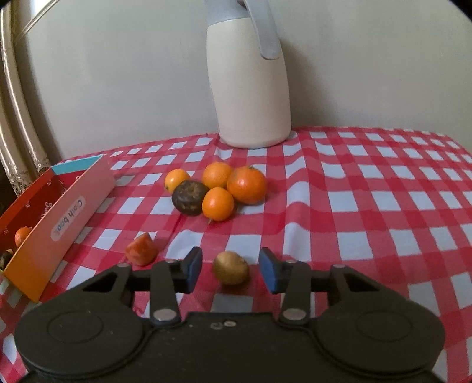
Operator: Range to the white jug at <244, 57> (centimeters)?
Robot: 25.7 cm
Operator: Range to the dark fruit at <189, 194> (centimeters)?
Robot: 23.0 cm
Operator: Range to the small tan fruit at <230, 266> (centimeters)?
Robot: 15.1 cm
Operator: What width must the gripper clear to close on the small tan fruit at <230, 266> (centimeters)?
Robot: 2.7 cm
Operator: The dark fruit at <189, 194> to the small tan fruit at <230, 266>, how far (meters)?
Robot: 0.104 m
